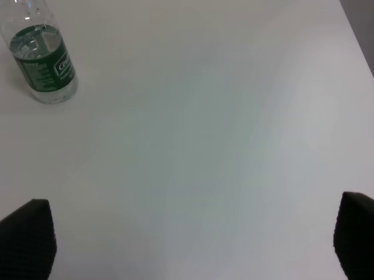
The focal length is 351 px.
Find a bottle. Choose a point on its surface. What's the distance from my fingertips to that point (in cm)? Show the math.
Where the fingertips would meet: at (199, 232), depth ≈ 12.0 cm
Bottle: at (44, 64), depth ≈ 39.4 cm
Ahead = object depth − fingertip depth = 39.4 − 12.0 = 27.4 cm
Right of the fingertips ≈ -16.1 cm
Down from the fingertips ≈ -11.7 cm
Straight-line distance = √(ahead² + right² + down²) = √(27.4² + (-16.1)² + (-11.7)²) = 33.9 cm
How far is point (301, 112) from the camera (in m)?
0.440
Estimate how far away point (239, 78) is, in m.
0.475
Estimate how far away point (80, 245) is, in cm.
33.9
